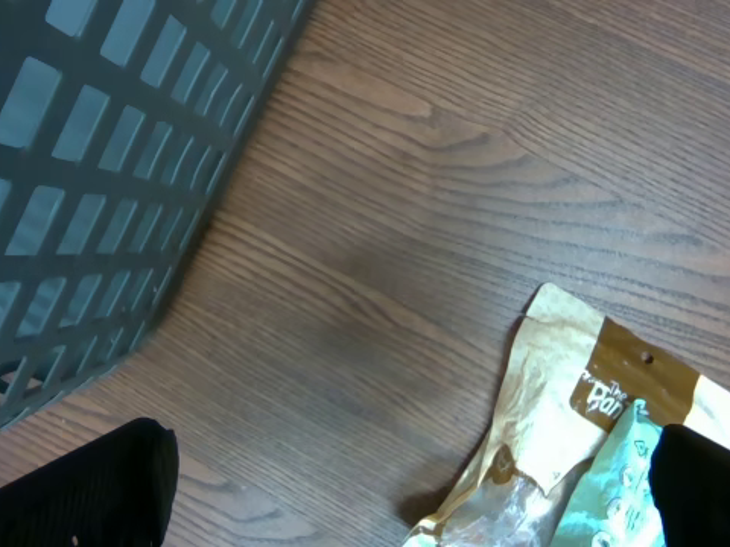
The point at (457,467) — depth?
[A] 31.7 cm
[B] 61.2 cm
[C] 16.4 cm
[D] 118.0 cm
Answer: [A] 31.7 cm
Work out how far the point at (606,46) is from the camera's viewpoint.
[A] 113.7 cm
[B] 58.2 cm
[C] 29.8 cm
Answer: [C] 29.8 cm
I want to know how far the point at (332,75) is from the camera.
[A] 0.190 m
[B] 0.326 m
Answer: [B] 0.326 m
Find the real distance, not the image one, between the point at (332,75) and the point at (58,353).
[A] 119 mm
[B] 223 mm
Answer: [B] 223 mm
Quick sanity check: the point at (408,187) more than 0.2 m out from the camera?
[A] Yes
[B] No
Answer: [A] Yes
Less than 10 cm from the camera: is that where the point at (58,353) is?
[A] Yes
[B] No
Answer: [B] No
